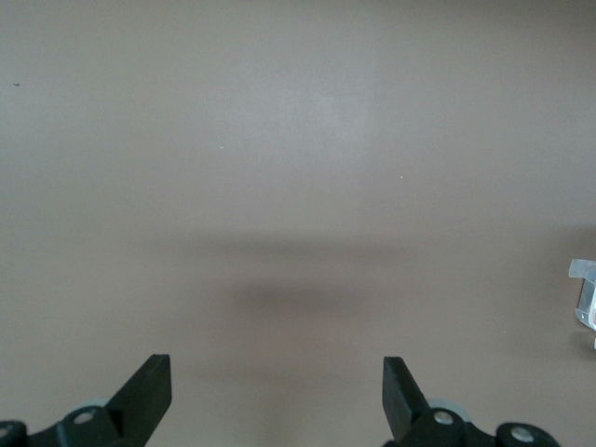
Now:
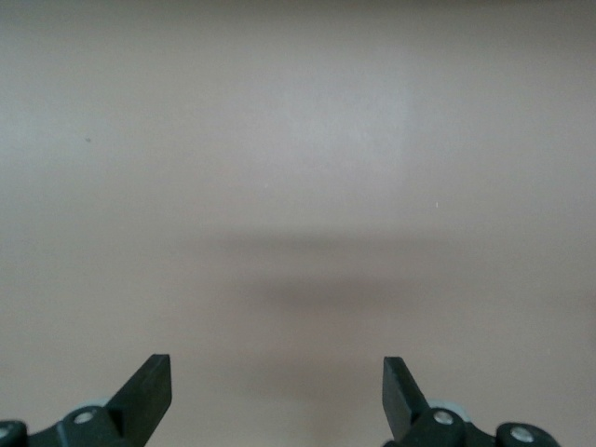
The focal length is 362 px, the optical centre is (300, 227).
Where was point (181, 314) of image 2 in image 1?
[121, 286]
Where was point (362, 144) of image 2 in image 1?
[325, 107]
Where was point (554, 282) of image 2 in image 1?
[511, 260]
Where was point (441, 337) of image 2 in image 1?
[399, 314]
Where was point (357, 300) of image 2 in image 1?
[314, 274]
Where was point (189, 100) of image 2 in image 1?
[137, 46]
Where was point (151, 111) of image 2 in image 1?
[92, 55]
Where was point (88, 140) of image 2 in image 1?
[15, 83]
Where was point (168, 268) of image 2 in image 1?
[108, 235]
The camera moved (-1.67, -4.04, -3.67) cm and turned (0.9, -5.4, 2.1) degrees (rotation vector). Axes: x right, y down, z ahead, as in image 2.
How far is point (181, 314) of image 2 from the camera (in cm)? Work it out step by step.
In image 1: (121, 286)
Lens distortion: small
With the camera's turn undone = (121, 286) rotated by (-0.9, 5.4, -2.1) degrees = (164, 295)
Disparity in y = 295 - 314 = -19 px
Pixels from centre = 295 - 227 = 68 px
Depth = (focal length * move down - pixels from centre * move ahead) / disparity = (362 * (-4.04) - 68 * (-3.67)) / (-19) = (-1462.48 - (-249.56)) / (-19) = -1212.92 / (-19) = 63.8 cm
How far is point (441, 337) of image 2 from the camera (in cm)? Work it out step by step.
In image 1: (399, 314)
Lens distortion: small
With the camera's turn undone = (399, 314) rotated by (-0.9, 5.4, -2.1) degrees = (441, 318)
Disparity in y = 318 - 337 = -19 px
Pixels from centre = 318 - 227 = 91 px
Depth = (focal length * move down - pixels from centre * move ahead) / disparity = (362 * (-4.04) - 91 * (-3.67)) / (-19) = (-1462.48 - (-333.97)) / (-19) = -1128.51 / (-19) = 59.4 cm
